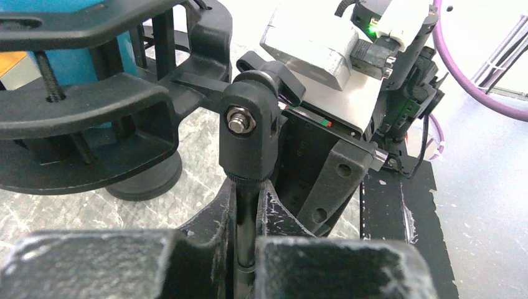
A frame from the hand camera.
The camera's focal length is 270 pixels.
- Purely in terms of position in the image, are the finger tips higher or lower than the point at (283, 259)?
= higher
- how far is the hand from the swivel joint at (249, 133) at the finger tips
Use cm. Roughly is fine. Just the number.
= 6
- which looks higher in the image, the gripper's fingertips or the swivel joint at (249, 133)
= the swivel joint at (249, 133)
